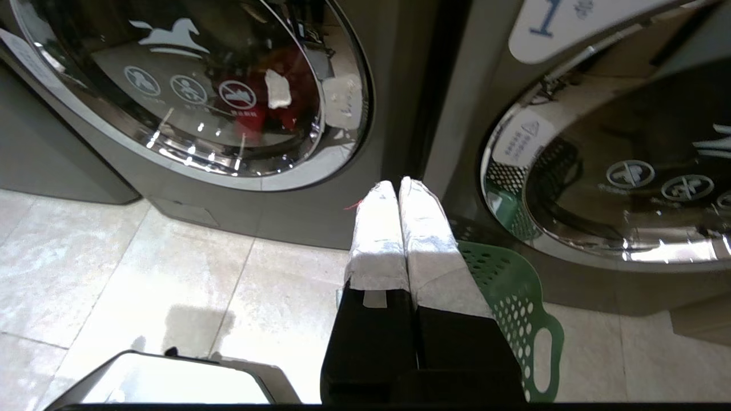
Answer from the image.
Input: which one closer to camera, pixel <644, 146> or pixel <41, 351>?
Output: Pixel <644, 146> is nearer.
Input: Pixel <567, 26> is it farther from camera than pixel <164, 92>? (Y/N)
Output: N.
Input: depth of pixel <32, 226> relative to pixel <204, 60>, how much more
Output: About 55.3 cm.
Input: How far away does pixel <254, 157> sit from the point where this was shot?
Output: About 69.4 cm.
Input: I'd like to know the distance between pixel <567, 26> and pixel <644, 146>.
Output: That's roughly 21.2 cm.
